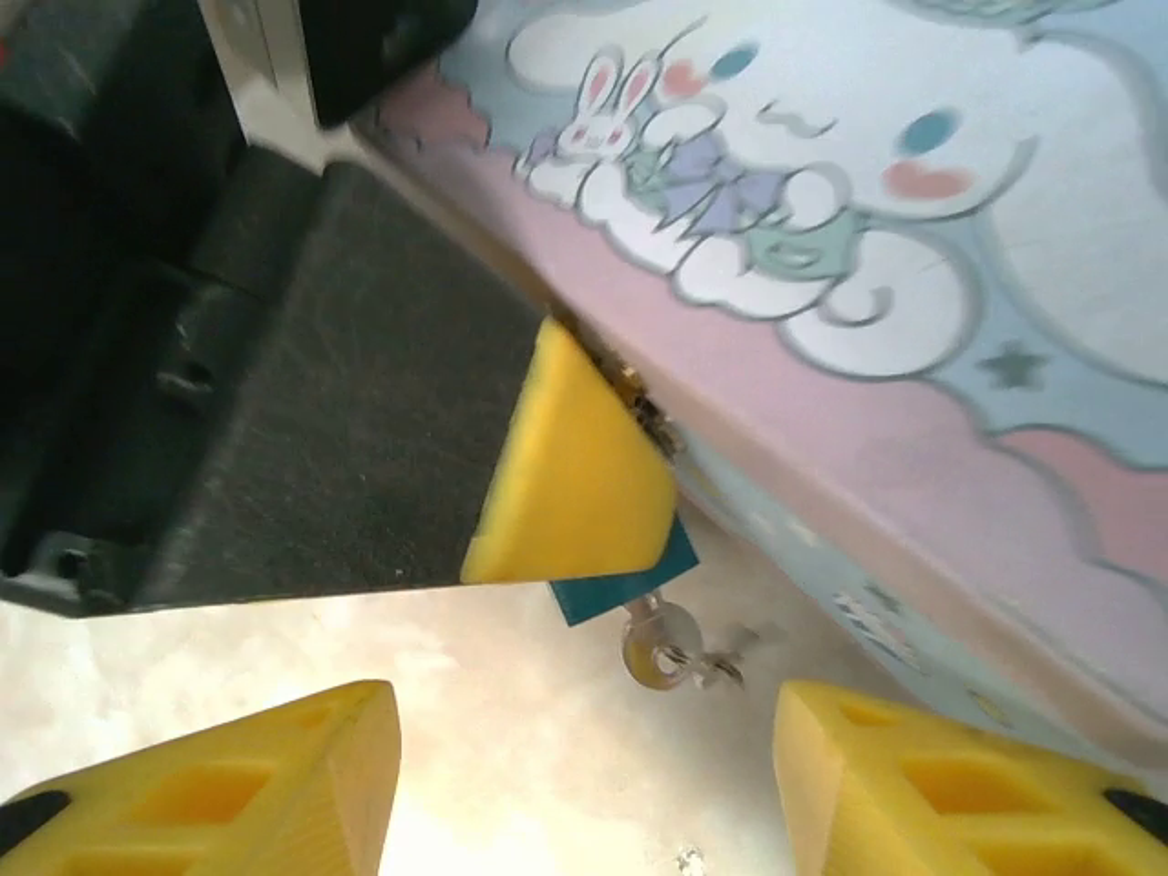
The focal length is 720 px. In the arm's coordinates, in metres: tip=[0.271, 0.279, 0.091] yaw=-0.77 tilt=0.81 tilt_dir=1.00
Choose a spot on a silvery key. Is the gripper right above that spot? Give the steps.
Silvery key: pixel (663, 650)
Where the gripper would land: (659, 709)
Gap right in the picture ≈ 0.008 m
Gap up in the picture ≈ 0.010 m
Picture right, in the arm's axes = (cos(yaw), sin(yaw)) = (cos(-0.77), sin(-0.77)) = (0.718, -0.696)
Picture up, in the arm's axes = (-sin(yaw), cos(yaw)) = (0.696, 0.718)
Move = gap right · picture right + gap up · picture up = 0.008 · (0.718, -0.696) + 0.010 · (0.696, 0.718) = (0.013, 0.002) m
Target = tip + move = (0.271, 0.279) + (0.013, 0.002) = (0.284, 0.281) m
Length of the move = √(0.013² + 0.002²) = 0.013 m
Lined up (within 0.02 m)? 0.013 < 0.02, so yes
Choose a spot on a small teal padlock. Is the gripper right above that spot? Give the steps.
Small teal padlock: pixel (621, 581)
Where the gripper would land: (659, 709)
Gap right in the picture ≈ 0.002 m
Gap up in the picture ≈ 0.020 m
Picture right, in the arm's axes = (cos(yaw), sin(yaw)) = (cos(-0.77), sin(-0.77)) = (0.718, -0.696)
Picture up, in the arm's axes = (-sin(yaw), cos(yaw)) = (0.696, 0.718)
Move = gap right · picture right + gap up · picture up = 0.002 · (0.718, -0.696) + 0.020 · (0.696, 0.718) = (0.015, 0.013) m
Target = tip + move = (0.271, 0.279) + (0.015, 0.013) = (0.286, 0.292) m
Length of the move = √(0.015² + 0.013²) = 0.01985 m
Lined up (within 0.02 m)? 0.01985 < 0.02, so yes
